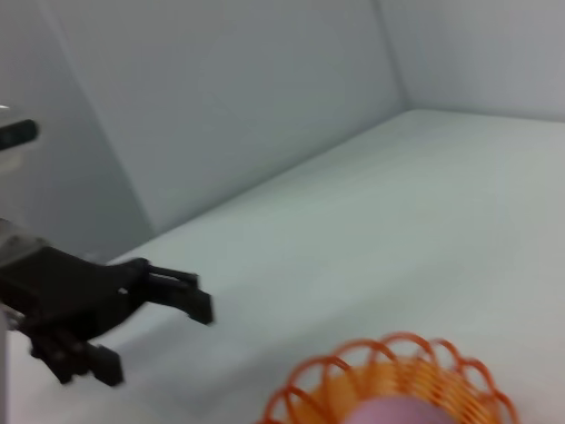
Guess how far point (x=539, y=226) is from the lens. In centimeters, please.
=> That's 53.9 cm.
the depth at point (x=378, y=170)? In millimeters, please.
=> The depth is 805 mm.
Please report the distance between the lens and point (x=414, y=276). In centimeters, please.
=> I'd say 54.4 cm.
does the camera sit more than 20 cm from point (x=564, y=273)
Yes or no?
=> Yes.
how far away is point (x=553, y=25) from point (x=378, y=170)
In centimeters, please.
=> Approximately 24.3 cm.
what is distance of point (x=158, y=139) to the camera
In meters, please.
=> Roughly 0.911 m from the viewpoint.
